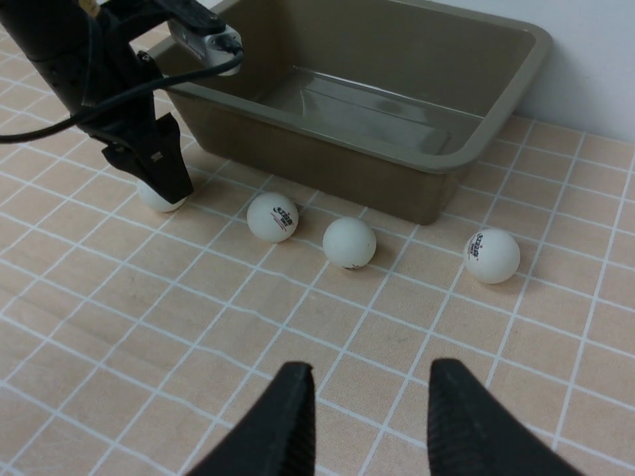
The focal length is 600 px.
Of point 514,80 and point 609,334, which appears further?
point 514,80

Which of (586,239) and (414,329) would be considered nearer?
(414,329)

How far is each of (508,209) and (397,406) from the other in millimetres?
209

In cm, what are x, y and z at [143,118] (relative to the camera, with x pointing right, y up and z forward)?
(-12.0, 8.2, 42.6)

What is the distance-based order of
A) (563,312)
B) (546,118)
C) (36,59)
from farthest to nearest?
1. (546,118)
2. (563,312)
3. (36,59)

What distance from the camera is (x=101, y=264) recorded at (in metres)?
0.481

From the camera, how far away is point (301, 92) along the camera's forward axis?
63.9cm

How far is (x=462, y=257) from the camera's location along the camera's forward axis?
1.516 feet

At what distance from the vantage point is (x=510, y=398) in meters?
0.374

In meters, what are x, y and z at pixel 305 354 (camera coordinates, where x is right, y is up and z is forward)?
(-0.008, -0.080, 0.409)

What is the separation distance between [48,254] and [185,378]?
0.573 feet

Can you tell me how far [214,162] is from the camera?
22.25 inches

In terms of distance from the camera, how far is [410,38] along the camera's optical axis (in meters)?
0.582

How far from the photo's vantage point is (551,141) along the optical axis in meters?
0.557

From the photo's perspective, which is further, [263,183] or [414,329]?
[263,183]

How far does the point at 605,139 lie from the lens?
0.556 metres

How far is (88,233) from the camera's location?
1.668 feet

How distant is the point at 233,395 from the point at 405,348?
0.389ft

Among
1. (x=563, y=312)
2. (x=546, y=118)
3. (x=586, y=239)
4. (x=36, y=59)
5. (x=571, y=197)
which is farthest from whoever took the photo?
(x=546, y=118)

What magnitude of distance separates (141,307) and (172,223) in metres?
0.089

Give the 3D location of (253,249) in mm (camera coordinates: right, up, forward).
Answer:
(-51, -9, 483)

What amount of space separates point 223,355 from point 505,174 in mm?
293

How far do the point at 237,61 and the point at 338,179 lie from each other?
0.123 m
